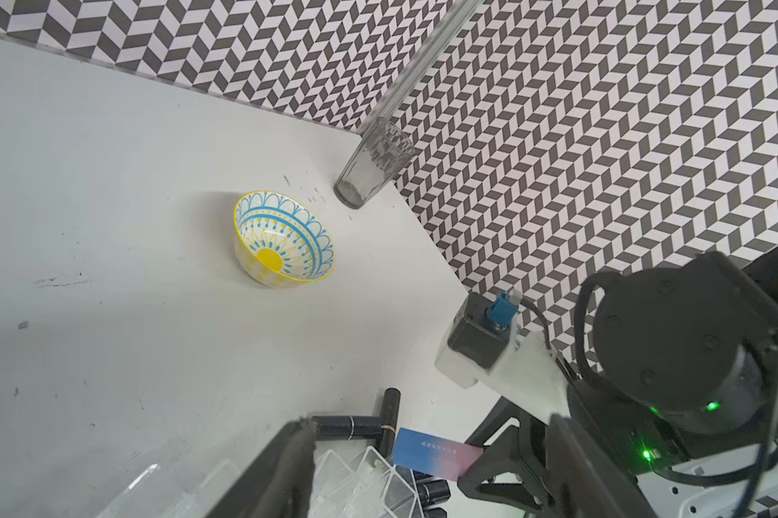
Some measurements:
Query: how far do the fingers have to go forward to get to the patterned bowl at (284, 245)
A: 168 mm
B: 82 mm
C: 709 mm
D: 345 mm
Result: D
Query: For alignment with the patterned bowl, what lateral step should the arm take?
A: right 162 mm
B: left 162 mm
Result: B
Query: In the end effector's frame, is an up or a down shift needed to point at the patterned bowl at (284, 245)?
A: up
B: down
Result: B
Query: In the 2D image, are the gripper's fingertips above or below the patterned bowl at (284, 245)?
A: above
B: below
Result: B
